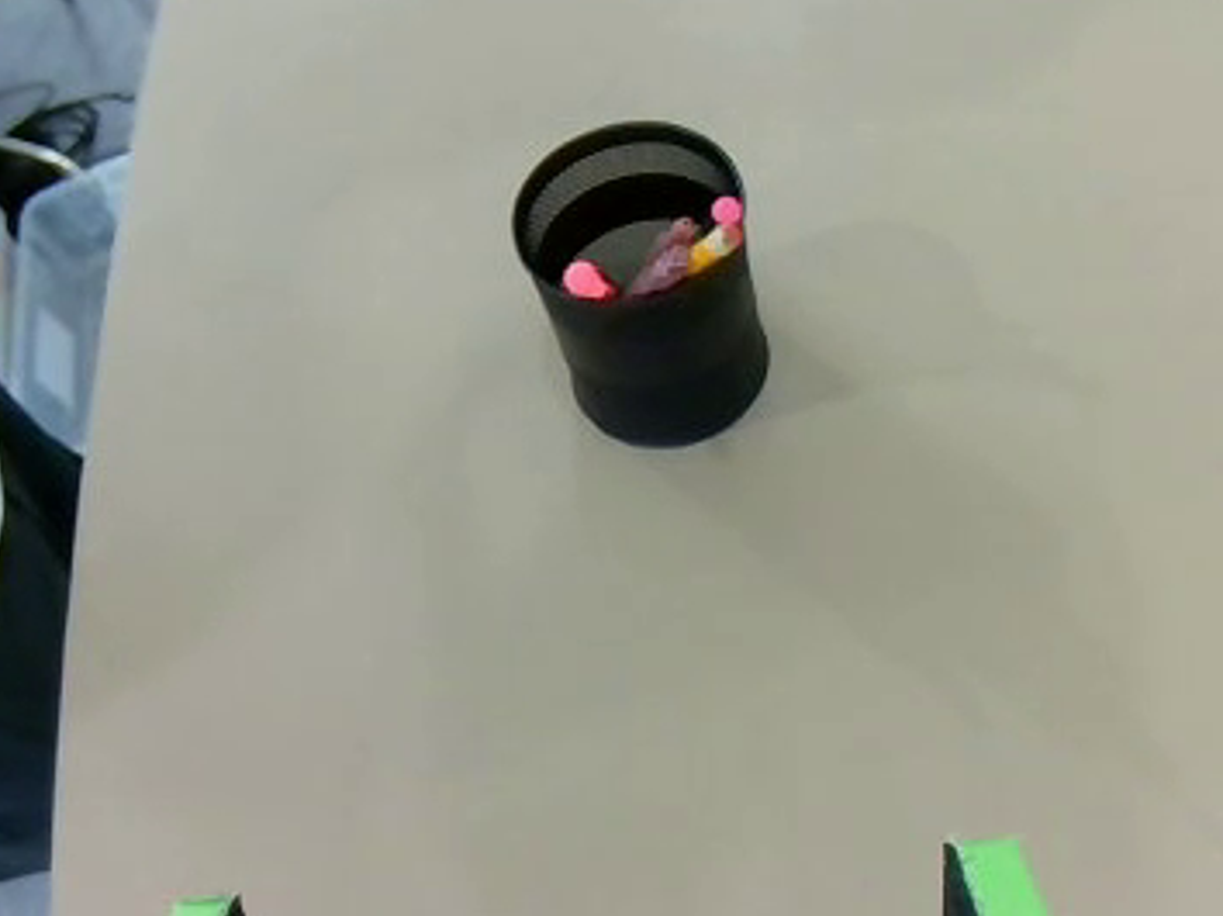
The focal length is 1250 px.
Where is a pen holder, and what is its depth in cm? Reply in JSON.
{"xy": [665, 364], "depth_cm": 44.2}
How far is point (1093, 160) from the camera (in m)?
0.51
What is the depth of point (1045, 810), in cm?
40.8
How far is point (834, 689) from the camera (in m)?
0.44
